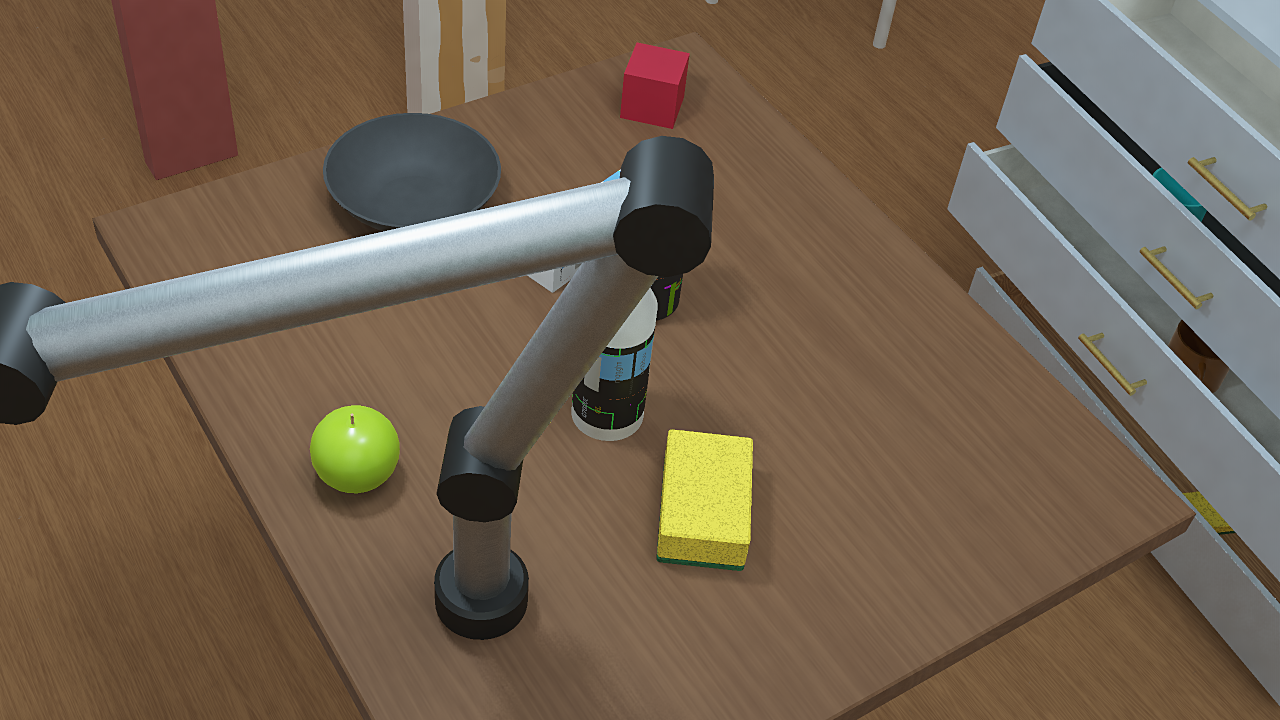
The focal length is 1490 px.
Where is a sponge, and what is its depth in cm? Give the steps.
Pixel: (706, 500)
Edge pixels: (701, 566), (712, 434)
Size in the image = sqrt((712 - 701)^2 + (566 - 434)^2) = 132 px
Real size ≈ 11.2 cm
Distance = focal length * real size / size in the image = 1490 * 11.2 / 132 = 126.4 cm
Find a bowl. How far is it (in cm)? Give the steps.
Pixel: (410, 170)
Edge pixels: (326, 186), (494, 148)
Size in the image = sqrt((494 - 326)^2 + (186 - 148)^2) = 172 px
Real size ≈ 16.5 cm
Distance = focal length * real size / size in the image = 1490 * 16.5 / 172 = 142.9 cm
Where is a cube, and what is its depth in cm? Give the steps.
Pixel: (654, 85)
Edge pixels: (646, 123), (661, 47)
Size in the image = sqrt((661 - 646)^2 + (123 - 47)^2) = 77 px
Real size ≈ 8.0 cm
Distance = focal length * real size / size in the image = 1490 * 8.0 / 77 = 154.8 cm
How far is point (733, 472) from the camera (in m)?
1.20
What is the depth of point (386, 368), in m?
1.29
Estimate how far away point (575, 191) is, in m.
0.82
